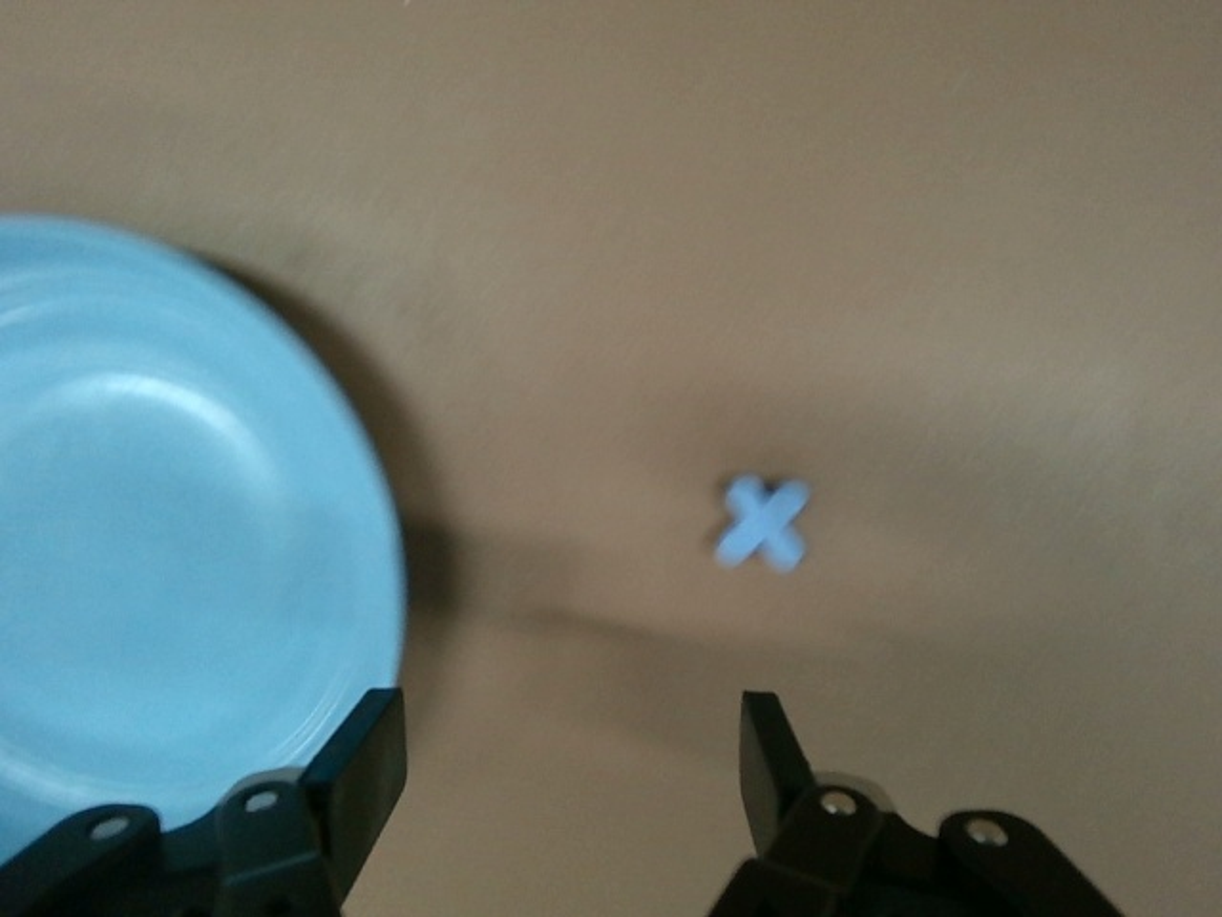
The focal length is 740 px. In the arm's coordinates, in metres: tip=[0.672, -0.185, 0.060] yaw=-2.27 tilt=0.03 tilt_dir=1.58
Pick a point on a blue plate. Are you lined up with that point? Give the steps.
Blue plate: at (201, 554)
Spot straight below the gripper: (588, 645)
Offset right in the picture ≈ -0.117 m
Offset up in the picture ≈ 0.031 m
Picture right, in the arm's axes = (cos(yaw), sin(yaw)) = (cos(-2.27), sin(-2.27)) = (-0.644, -0.765)
Picture up, in the arm's axes = (-sin(yaw), cos(yaw)) = (0.765, -0.644)
Move = offset right × picture right + offset up × picture up = -0.117 × (-0.644, -0.765) + 0.031 × (0.765, -0.644) = (0.099, 0.070) m
Goal = tip + move = (0.672, -0.185) + (0.099, 0.070) = (0.771, -0.115) m
Distance to move = √(0.099² + 0.070²) = 0.121 m
Lined up (within 0.02 m)? 0.121 ≥ 0.02, so no
